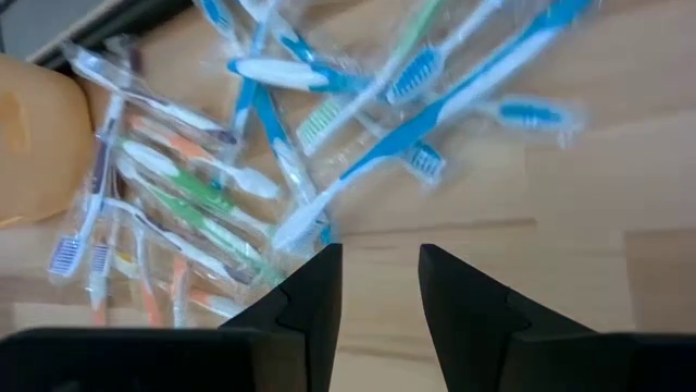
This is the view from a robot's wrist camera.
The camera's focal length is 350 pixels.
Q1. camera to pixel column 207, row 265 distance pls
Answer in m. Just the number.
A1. 0.241

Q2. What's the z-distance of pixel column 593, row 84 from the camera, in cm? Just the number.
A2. 14.4

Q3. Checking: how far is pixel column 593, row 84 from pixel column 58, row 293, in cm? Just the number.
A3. 51.1

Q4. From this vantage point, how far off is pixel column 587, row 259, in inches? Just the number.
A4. 5.9

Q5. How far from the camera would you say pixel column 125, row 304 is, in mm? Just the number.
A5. 323

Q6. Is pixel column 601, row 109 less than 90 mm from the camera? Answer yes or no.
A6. No.

